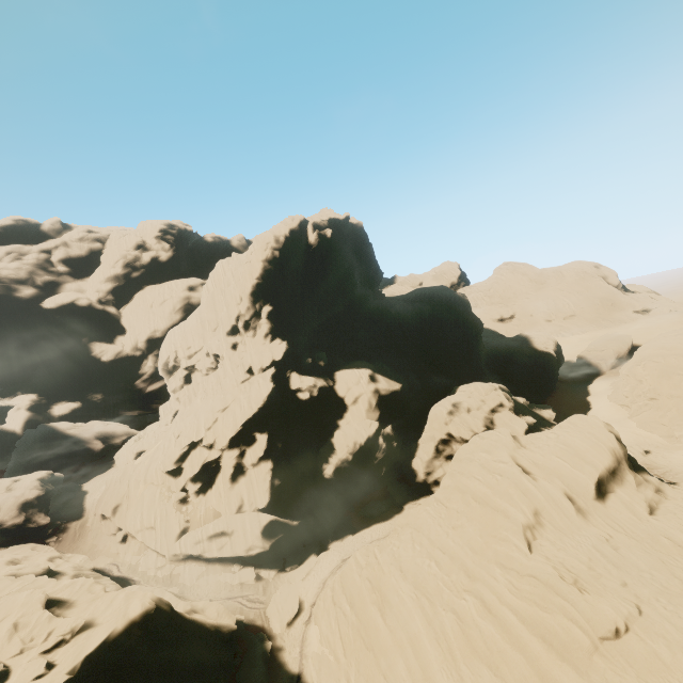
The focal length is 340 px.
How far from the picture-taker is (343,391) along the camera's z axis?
1898 inches

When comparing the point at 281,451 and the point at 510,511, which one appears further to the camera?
the point at 281,451

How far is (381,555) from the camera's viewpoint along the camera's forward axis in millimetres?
25203

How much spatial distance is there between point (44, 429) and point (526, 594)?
8807 cm

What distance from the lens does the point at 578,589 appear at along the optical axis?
55.5ft

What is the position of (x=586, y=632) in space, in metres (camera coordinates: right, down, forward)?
(11.02, 13.09, 15.37)

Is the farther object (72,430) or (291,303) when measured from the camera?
(72,430)

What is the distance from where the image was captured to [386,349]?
2314 inches

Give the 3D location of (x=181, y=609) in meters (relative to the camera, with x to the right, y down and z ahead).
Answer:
(-13.44, 22.61, 28.77)

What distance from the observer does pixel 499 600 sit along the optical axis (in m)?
18.6

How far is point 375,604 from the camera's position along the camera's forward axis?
923 inches

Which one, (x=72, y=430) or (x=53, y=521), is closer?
(x=53, y=521)

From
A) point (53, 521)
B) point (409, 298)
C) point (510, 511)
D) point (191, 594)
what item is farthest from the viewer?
point (409, 298)

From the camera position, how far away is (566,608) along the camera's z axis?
16.2 m

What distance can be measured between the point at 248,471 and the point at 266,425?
5.95 metres

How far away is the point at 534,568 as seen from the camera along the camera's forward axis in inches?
732

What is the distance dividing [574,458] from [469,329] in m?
39.7

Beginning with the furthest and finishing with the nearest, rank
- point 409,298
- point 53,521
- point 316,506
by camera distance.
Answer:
point 409,298 > point 53,521 > point 316,506

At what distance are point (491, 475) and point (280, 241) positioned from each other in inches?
1595

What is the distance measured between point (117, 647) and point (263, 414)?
2477 cm

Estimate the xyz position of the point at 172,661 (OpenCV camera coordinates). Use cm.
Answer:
(-1108, 2094, 2238)

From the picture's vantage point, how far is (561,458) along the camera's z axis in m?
25.5

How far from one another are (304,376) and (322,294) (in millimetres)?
14707
